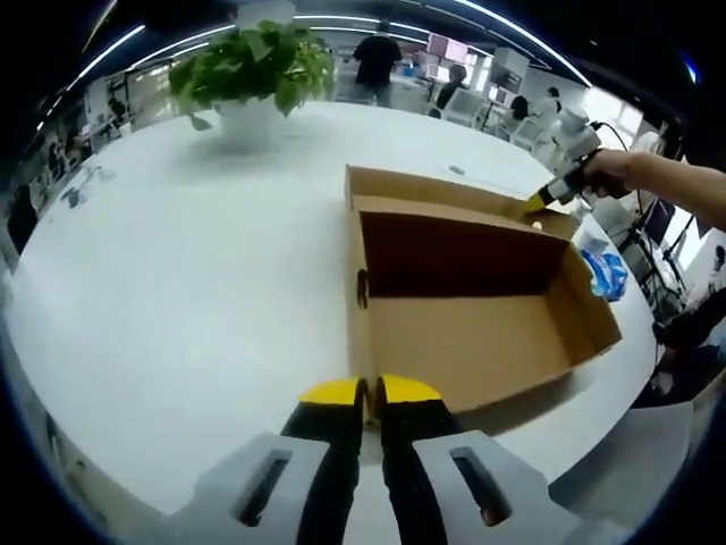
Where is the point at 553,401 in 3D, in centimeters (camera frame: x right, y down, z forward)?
(21.2, 15.3, 18.7)

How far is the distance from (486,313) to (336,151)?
16.78 inches

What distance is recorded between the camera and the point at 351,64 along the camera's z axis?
6.840 feet

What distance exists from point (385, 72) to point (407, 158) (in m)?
2.382

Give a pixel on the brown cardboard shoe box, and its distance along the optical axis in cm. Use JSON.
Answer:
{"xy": [477, 341], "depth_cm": 20.9}

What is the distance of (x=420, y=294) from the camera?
234mm

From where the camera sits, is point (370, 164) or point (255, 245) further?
point (370, 164)

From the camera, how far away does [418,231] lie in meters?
0.202

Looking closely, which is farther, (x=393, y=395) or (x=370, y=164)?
(x=370, y=164)

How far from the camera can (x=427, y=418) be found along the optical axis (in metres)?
0.072

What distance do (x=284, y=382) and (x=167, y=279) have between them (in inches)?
7.56

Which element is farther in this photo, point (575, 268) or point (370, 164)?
point (370, 164)

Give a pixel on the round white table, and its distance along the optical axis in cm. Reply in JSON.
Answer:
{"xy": [170, 284], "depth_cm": 20.6}

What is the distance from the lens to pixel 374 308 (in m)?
0.217

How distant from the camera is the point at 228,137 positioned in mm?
400

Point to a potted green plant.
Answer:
(255, 68)

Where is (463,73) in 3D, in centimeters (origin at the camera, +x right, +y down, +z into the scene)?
(101.1, -216.9, 182.4)

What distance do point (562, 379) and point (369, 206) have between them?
0.335 m

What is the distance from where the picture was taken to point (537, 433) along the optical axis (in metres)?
0.163

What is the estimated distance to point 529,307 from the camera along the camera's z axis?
24.7 cm
